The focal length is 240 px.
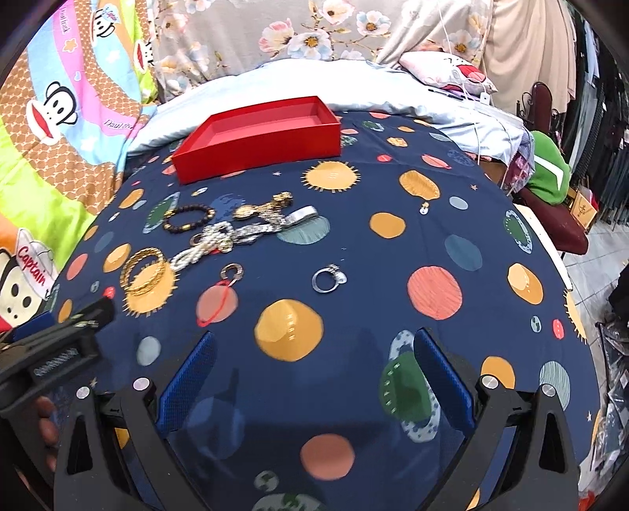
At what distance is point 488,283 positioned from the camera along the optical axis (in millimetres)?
173

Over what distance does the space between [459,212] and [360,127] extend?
27.1cm

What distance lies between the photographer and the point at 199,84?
0.93 meters

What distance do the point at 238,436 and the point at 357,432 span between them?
0.07 meters

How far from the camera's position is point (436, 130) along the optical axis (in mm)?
411

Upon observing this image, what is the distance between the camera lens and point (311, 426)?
0.399 ft

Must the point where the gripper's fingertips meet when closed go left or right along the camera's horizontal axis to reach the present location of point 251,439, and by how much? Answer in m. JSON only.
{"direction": "left", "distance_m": 0.040}

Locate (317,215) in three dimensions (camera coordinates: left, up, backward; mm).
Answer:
(-1, 48, -239)

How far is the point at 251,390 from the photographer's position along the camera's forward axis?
5.42 inches

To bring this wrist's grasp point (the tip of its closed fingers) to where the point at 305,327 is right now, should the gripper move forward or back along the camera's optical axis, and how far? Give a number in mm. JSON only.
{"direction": "forward", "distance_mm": 36}

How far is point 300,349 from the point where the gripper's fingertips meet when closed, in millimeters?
34

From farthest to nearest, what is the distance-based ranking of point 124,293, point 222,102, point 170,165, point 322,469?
1. point 222,102
2. point 170,165
3. point 124,293
4. point 322,469

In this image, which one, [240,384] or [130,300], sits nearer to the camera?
[240,384]

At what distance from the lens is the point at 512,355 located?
0.13 meters

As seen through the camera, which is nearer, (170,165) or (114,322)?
(114,322)

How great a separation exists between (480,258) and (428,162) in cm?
18.5

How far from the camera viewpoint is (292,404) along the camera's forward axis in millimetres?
131

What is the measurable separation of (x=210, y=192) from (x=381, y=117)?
385mm

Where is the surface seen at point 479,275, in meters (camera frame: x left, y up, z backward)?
(-0.143, -0.009, -0.179)

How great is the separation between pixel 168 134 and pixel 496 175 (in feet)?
2.90

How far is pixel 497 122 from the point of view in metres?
0.47

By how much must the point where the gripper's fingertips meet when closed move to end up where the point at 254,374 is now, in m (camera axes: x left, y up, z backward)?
(0.041, -0.035, -0.016)

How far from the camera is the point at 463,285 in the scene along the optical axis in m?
0.17

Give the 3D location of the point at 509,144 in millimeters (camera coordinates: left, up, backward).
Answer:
(-561, 348, -471)

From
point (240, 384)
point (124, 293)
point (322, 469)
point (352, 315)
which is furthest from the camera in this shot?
point (124, 293)

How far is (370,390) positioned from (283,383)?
0.178ft

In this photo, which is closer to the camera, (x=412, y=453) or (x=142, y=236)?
(x=412, y=453)
